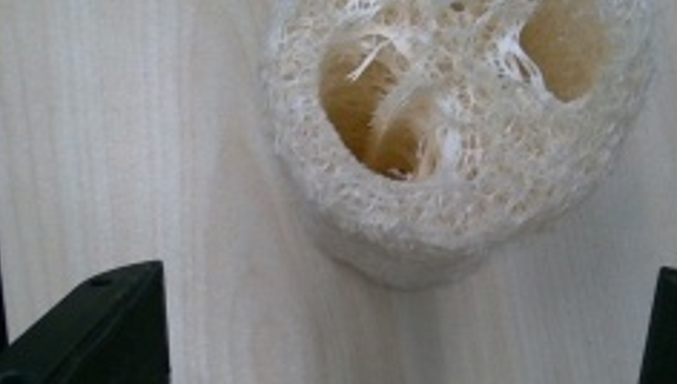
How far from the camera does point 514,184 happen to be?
9.6cm

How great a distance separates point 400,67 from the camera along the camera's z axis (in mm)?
99

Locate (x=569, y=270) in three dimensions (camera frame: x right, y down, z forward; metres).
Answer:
(0.063, 0.022, 0.168)

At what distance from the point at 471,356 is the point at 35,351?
122 mm

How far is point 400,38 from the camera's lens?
0.098 metres

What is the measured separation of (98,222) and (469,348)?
0.109m

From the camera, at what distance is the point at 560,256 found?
169 mm

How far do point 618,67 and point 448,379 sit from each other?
98 millimetres

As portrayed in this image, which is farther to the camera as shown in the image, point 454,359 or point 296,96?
point 454,359

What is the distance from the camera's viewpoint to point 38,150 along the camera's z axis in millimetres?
181

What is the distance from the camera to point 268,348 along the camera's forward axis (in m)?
0.168

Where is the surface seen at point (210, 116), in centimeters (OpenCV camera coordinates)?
(-3.6, -2.1, 18.1)

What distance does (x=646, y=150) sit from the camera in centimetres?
17.3

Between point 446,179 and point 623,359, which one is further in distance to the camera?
point 623,359

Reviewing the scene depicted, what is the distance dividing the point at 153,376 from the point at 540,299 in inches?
4.44

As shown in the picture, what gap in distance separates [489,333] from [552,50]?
0.089 metres

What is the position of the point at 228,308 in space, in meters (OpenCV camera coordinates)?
(-0.030, 0.032, 0.171)

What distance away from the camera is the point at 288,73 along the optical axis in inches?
3.81

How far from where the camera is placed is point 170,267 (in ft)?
0.569

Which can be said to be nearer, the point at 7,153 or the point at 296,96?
the point at 296,96

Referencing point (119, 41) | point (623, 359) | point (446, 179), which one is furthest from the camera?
point (119, 41)

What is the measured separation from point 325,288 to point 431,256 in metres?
0.074

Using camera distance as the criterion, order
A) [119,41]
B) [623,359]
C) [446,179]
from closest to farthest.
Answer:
[446,179] < [623,359] < [119,41]
